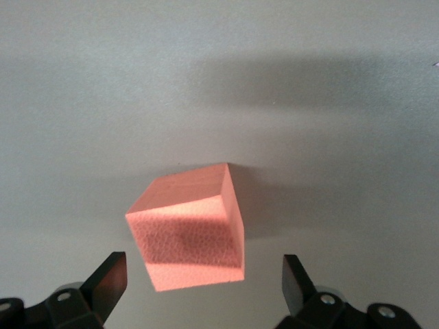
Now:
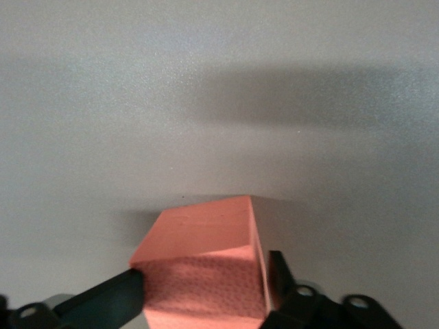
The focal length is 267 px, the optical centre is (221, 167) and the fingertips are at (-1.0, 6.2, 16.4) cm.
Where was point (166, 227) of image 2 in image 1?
[156, 189]
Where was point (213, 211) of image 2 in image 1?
[196, 176]
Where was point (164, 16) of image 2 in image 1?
[156, 8]
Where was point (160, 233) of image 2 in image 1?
[151, 193]
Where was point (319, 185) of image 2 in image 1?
[291, 155]
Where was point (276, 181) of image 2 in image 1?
[253, 152]
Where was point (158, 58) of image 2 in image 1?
[153, 44]
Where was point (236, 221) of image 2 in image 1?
[213, 181]
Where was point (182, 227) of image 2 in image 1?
[169, 188]
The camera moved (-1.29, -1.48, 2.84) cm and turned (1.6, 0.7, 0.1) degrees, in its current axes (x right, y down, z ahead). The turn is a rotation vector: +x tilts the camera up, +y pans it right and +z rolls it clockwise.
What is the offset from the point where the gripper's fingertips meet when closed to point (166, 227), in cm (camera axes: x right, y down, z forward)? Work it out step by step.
Match in image 1: (156, 189)
Lens distortion: small
With the camera's turn undone = (156, 189) rotated by (-1.6, -0.7, -0.1) degrees = (152, 197)
Disparity in y = 197 - 227 = -30 px
Pixels from centre = 197 - 167 = 30 px
Depth = (focal length × move down - pixels from centre × move ahead) / disparity = (267 × (-1.48) - 30 × 2.84) / (-30) = (-395.16 - 85.2) / (-30) = -480.36 / (-30) = 16.0 cm
Right of the camera = (x - centre x) × depth / focal length = (166 - 221) × 16.0 / 267 = -3.3 cm
Down from the camera = (y - centre y) × depth / focal length = (227 - 167) × 16.0 / 267 = 3.6 cm
Offset = (right, down, depth) - fingertips = (-3.3, 3.6, 16.0) - (-1.0, 6.2, 16.4) = (-2.3, -2.6, -0.4) cm
Is that point where the fingertips would close? no
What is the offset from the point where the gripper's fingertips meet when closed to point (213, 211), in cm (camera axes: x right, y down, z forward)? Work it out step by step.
Match in image 1: (196, 176)
Lens distortion: small
With the camera's turn undone = (196, 176) rotated by (-1.6, -0.7, -0.1) degrees = (193, 184)
Disparity in y = 184 - 211 = -27 px
Pixels from centre = 184 - 167 = 17 px
Depth = (focal length × move down - pixels from centre × move ahead) / disparity = (267 × (-1.48) - 17 × 2.84) / (-27) = (-395.16 - 48.28) / (-27) = -443.44 / (-27) = 16.4 cm
Right of the camera = (x - centre x) × depth / focal length = (213 - 221) × 16.4 / 267 = -0.5 cm
Down from the camera = (y - centre y) × depth / focal length = (211 - 167) × 16.4 / 267 = 2.7 cm
Offset = (right, down, depth) - fingertips = (-0.5, 2.7, 16.4) - (-1.0, 6.2, 16.4) = (0.5, -3.5, 0.0) cm
Is that point where the fingertips would close? no
